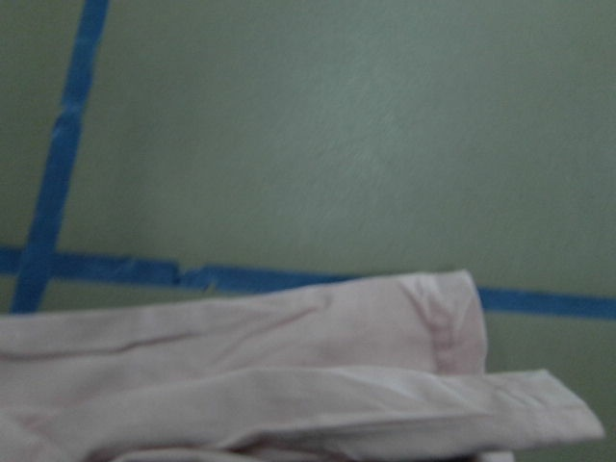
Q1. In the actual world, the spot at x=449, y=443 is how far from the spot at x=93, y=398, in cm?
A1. 12.6 cm

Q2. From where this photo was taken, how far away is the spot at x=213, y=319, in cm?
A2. 16.1 cm

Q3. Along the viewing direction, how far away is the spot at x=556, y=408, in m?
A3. 0.176 m

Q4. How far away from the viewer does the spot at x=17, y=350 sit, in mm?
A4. 146 mm

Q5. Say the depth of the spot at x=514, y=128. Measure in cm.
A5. 22.0 cm

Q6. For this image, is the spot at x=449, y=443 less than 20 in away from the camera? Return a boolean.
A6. true

